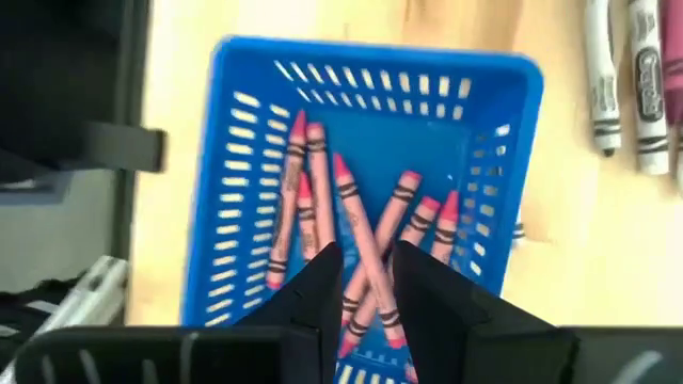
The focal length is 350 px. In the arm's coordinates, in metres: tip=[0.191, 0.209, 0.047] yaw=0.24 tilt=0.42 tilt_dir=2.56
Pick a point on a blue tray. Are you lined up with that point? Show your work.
Blue tray: at (241, 160)
Spot straight below the gripper: (395, 227)
Offset right in the image ≈ -0.064 m
Offset up in the image ≈ 0.031 m
Image right, in the arm's axes = (cos(yaw), sin(yaw)) = (cos(0.24), sin(0.24)) = (0.971, 0.238)
Image up, in the arm's axes = (-sin(yaw), cos(yaw)) = (-0.238, 0.971)
Move = offset right × image right + offset up × image up = -0.064 × (0.971, 0.238) + 0.031 × (-0.238, 0.971) = (-0.070, 0.015) m
Goal = tip + move = (0.191, 0.209) + (-0.070, 0.015) = (0.121, 0.224) m
Length of the move = √((-0.070)² + 0.015²) = 0.072 m
Lined up (within 0.02 m)? 0.072 ≥ 0.02, so no
